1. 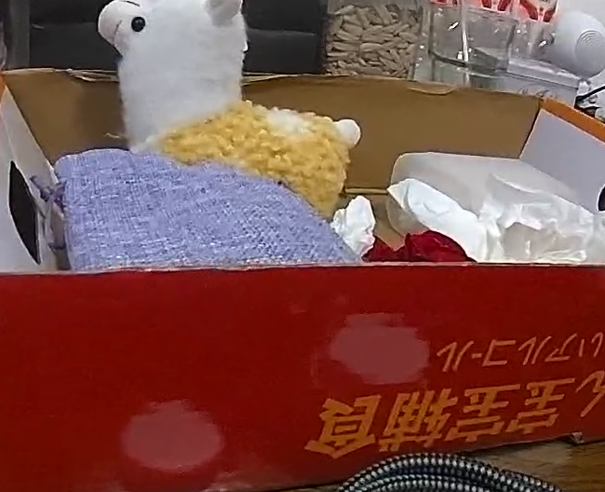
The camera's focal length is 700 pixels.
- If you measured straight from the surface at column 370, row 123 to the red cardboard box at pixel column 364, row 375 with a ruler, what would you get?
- Best guess: 0.25 m.
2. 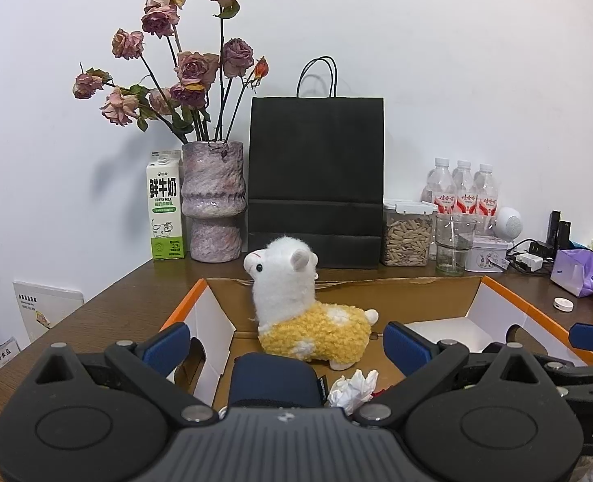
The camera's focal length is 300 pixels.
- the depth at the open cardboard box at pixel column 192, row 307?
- I'd say 0.26 m.
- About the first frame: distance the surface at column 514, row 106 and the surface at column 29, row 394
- The distance is about 0.36 m.
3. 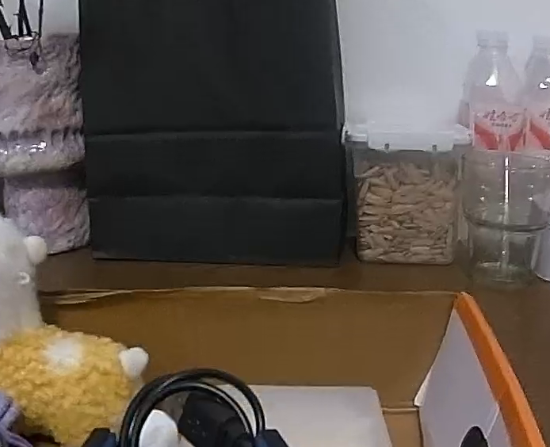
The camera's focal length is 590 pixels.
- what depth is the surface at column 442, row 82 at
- Roughly 0.61 m.
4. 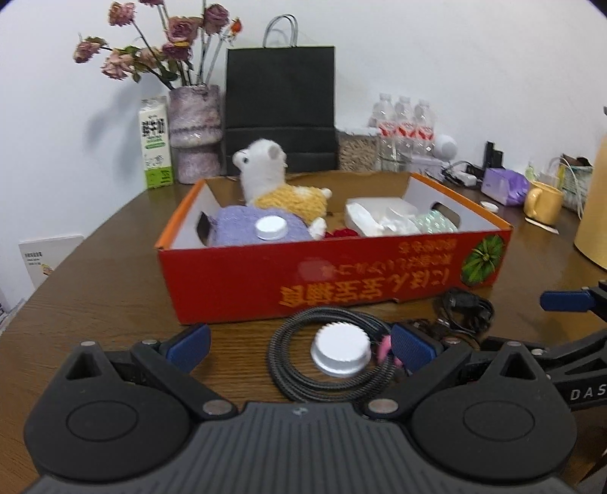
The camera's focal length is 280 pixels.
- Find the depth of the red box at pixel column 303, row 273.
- Roughly 0.21 m.
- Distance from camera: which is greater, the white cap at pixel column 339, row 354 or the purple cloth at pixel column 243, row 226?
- I'd go with the purple cloth.
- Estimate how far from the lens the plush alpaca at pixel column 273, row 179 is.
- Looks like 0.34 m.
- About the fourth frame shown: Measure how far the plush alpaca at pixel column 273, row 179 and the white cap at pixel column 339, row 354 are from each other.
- Around 0.23 m.
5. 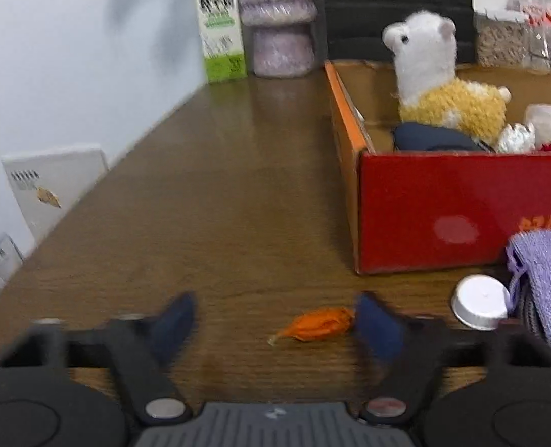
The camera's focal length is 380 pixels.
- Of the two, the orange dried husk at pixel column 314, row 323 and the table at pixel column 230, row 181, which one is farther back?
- the table
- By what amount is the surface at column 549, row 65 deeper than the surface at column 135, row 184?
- Roughly 0.16 m.
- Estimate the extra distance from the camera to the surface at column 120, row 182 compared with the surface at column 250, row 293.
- It's 0.13 m deeper.
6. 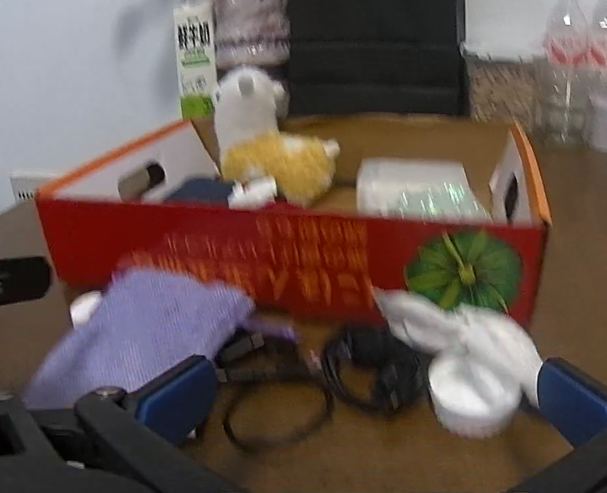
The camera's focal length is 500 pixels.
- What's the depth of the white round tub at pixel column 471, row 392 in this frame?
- It's about 0.20 m away.
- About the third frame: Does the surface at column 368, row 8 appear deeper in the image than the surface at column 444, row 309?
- Yes
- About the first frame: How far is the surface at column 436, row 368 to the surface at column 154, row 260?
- Roughly 0.09 m.
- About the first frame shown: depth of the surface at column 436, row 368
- Somewhere near 0.18 m.
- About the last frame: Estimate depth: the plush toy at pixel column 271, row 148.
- 0.43 m or so.
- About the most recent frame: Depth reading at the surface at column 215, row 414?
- It's roughly 0.23 m from the lens.
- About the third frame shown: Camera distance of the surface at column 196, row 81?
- Maybe 0.54 m.
